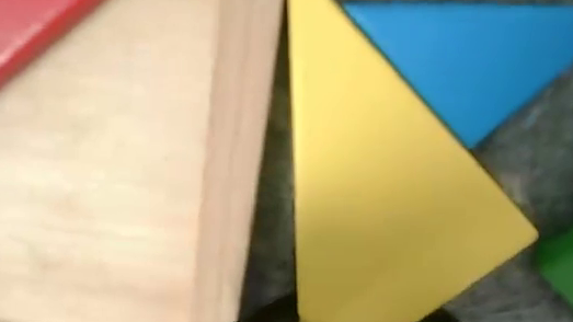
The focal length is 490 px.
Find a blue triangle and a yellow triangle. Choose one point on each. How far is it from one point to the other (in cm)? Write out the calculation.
Blue triangle: pixel (486, 47), depth ≈ 8.6 cm
Yellow triangle: pixel (377, 200), depth ≈ 9.9 cm
Gap in the image plane ≈ 3.1 cm
Depth gap = 9.9 − 8.6 = 1.3 cm
Distance = √(gap in the image plane² + depth gap²) = √(3.1² + 1.3²) = 3.4 cm
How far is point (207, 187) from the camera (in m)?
0.101
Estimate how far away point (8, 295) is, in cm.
12.2
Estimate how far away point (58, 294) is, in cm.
12.2
